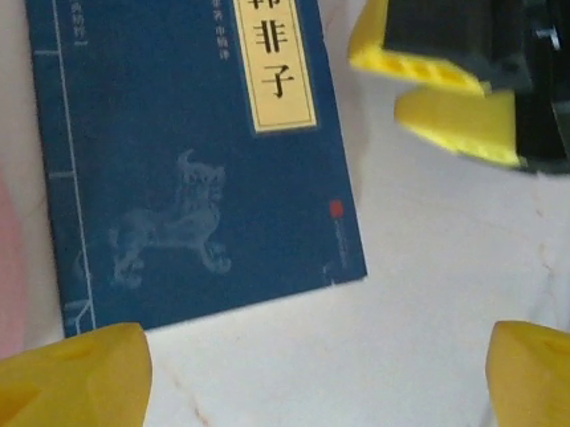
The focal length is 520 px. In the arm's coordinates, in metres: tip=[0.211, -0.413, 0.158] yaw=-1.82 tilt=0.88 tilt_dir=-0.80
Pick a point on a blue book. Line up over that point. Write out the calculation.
Blue book: pixel (200, 195)
Spot straight below the gripper: (131, 322)
Offset right in the image ≈ 0.019 m
Offset up in the image ≈ 0.050 m
Image right, in the arm's axes = (cos(yaw), sin(yaw)) = (cos(-1.82), sin(-1.82)) = (-0.247, -0.969)
Image up, in the arm's axes = (-sin(yaw), cos(yaw)) = (0.969, -0.247)
Move = offset right × image right + offset up × image up = 0.019 × (-0.247, -0.969) + 0.050 × (0.969, -0.247) = (0.044, -0.031) m
Target = tip + move = (0.211, -0.413) + (0.044, -0.031) = (0.255, -0.444) m
Distance to move = √(0.044² + (-0.031)²) = 0.054 m
Lined up to begin with (within 0.02 m)? 0.054 ≥ 0.02, so no
